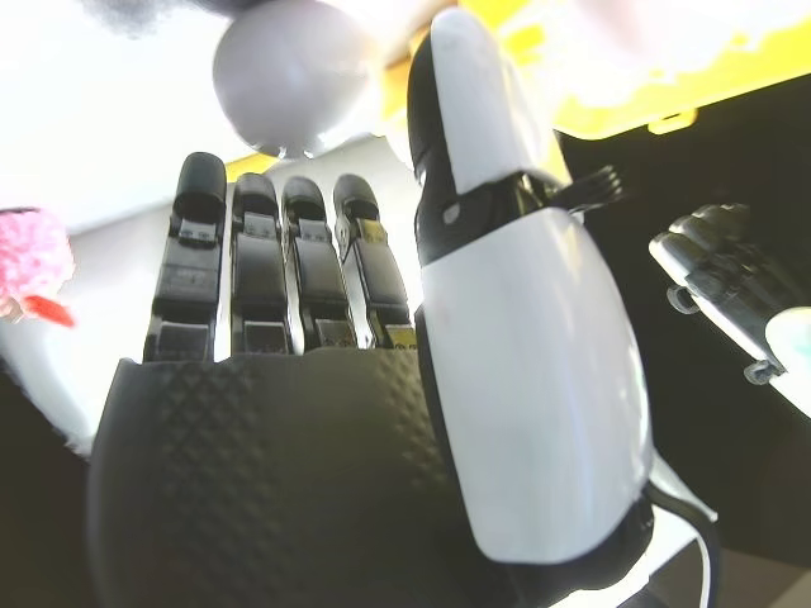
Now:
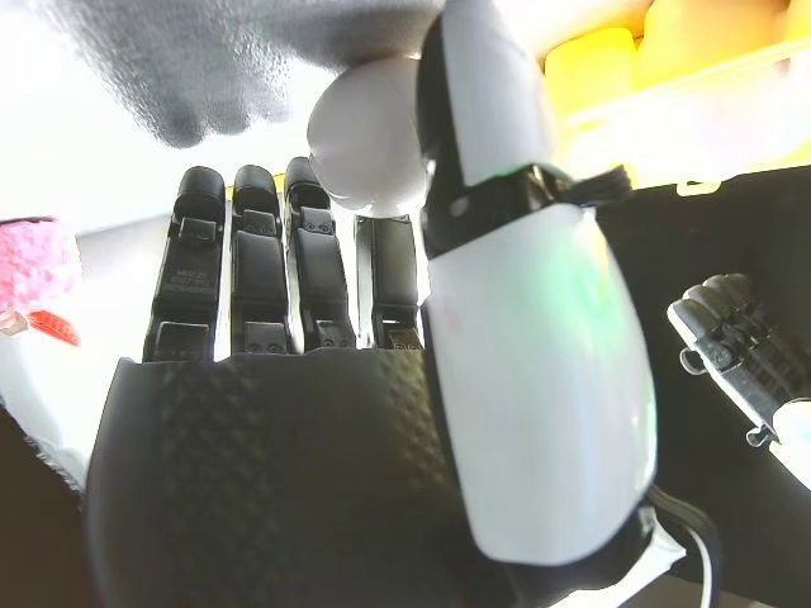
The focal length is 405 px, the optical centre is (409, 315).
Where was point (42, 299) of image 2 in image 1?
[32, 284]
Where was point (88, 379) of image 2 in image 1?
[101, 368]
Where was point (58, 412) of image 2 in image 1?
[78, 400]
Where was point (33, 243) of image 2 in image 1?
[19, 232]
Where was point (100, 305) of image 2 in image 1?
[106, 298]
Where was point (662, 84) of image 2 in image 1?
out of view
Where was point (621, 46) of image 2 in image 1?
out of view
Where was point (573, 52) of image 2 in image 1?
out of view
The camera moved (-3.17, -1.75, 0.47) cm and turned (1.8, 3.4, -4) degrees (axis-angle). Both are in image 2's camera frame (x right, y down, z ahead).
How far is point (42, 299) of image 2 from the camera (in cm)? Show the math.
Match in image 1: (32, 284)
Lens distortion: too large to triangulate
Estimated depth ≈ 18.9 cm
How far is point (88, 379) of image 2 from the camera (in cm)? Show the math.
Match in image 1: (101, 368)
Lens distortion: too large to triangulate
Estimated depth ≈ 35.7 cm
